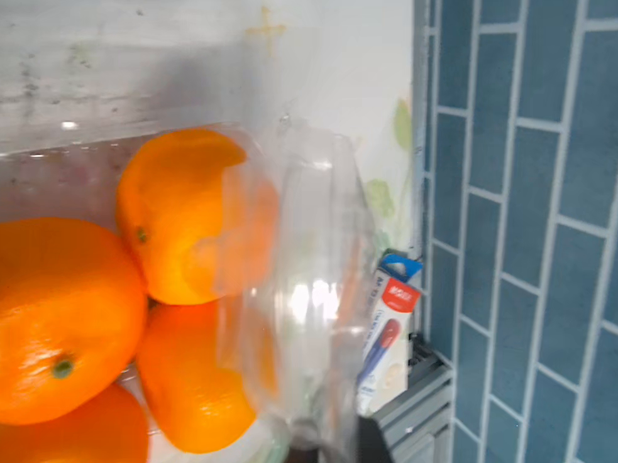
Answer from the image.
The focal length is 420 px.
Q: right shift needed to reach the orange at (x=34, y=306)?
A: Nope.
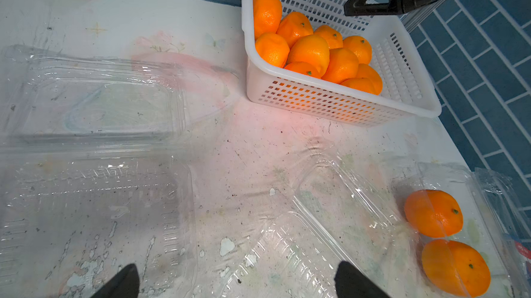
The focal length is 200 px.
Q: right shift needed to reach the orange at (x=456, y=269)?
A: Yep.
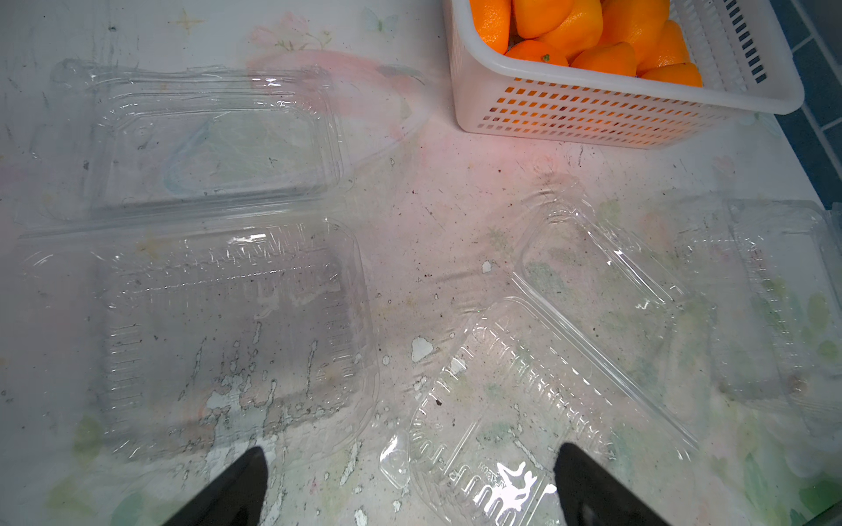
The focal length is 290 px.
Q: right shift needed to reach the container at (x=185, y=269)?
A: Nope.
